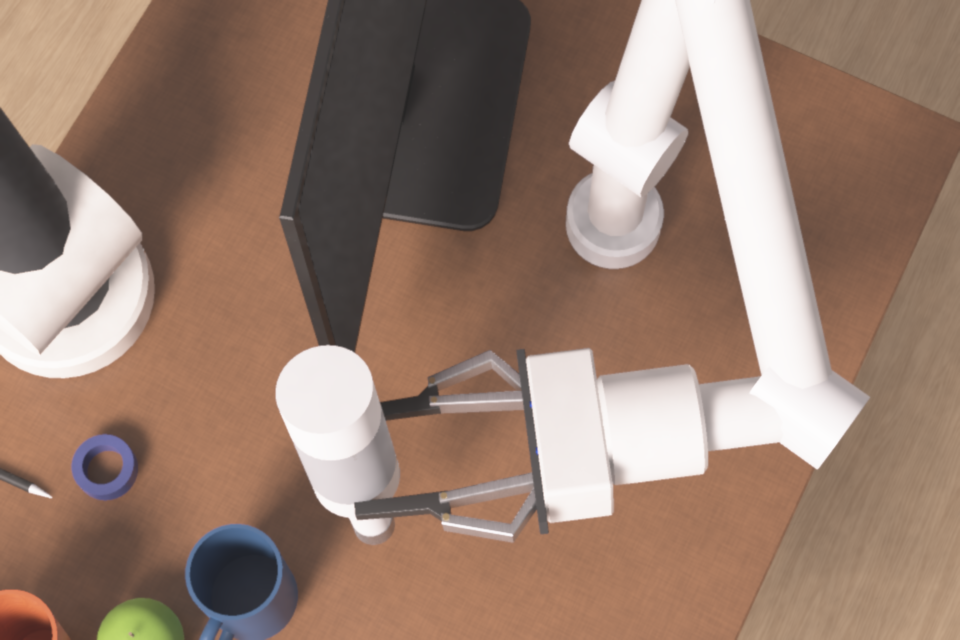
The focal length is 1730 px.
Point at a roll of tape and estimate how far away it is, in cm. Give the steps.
Pixel: (99, 447)
Edges: (81, 444), (128, 490)
Apparent span = √((128 - 81)² + (490 - 444)²) = 66 px
True span ≈ 5.3 cm
Depth = focal length × true span / apparent span = 1730 × 5.3 / 66 = 138.9 cm
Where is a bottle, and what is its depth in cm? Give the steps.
Pixel: (340, 434)
Edges: (303, 463), (387, 429)
Apparent span = √((387 - 303)² + (463 - 429)²) = 91 px
True span ≈ 5.8 cm
Depth = focal length × true span / apparent span = 1730 × 5.8 / 91 = 110.3 cm
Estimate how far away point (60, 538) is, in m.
1.351
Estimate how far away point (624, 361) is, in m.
1.395
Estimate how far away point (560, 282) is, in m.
1.417
